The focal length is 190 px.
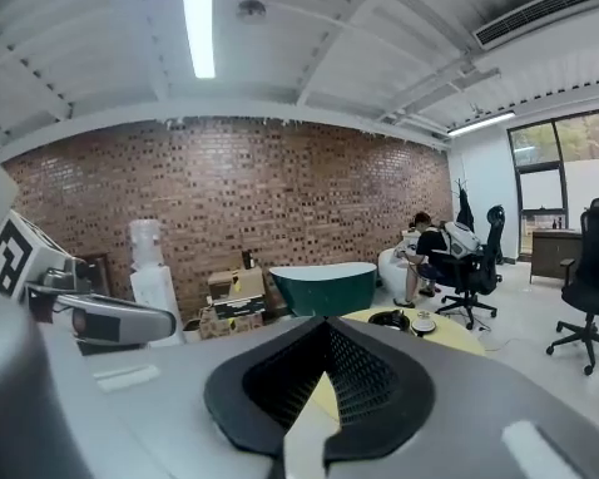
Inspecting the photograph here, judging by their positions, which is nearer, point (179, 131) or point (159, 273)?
point (159, 273)

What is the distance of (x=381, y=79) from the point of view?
1861 millimetres

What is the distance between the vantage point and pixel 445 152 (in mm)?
3279

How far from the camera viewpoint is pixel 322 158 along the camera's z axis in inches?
94.47

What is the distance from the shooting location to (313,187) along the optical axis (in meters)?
2.386

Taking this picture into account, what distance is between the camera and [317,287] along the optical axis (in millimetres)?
1788

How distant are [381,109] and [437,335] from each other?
3399 millimetres

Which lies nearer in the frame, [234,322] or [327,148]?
[234,322]

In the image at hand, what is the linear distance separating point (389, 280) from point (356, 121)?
95.70 inches

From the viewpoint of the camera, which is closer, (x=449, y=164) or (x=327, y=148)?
(x=327, y=148)

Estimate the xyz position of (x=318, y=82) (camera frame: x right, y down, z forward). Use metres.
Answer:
(0.189, -2.043, 2.010)

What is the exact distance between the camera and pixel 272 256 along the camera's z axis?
2.294 metres

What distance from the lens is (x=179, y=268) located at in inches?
78.52

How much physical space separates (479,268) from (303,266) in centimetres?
195.6

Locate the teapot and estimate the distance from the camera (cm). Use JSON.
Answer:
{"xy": [390, 320], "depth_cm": 40.5}

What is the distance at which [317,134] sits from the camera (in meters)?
2.360

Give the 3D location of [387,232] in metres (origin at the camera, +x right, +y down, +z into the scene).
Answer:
(1.396, -0.103, 2.791)

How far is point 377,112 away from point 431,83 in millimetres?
1178
